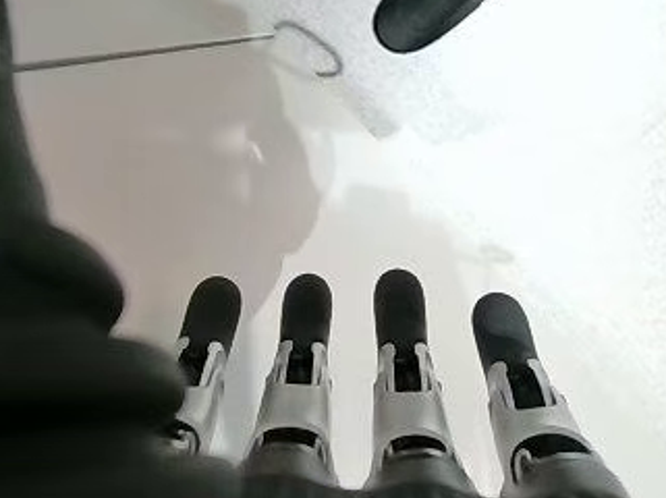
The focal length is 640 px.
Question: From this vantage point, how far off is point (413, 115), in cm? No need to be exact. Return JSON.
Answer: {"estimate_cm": 66}

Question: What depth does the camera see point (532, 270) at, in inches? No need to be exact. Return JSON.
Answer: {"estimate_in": 27}

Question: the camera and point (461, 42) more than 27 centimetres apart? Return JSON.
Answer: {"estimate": true}

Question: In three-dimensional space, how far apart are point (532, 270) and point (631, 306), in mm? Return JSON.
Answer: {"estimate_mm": 107}

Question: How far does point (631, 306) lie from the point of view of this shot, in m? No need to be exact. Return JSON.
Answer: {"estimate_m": 0.70}

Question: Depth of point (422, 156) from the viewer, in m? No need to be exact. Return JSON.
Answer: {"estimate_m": 0.67}

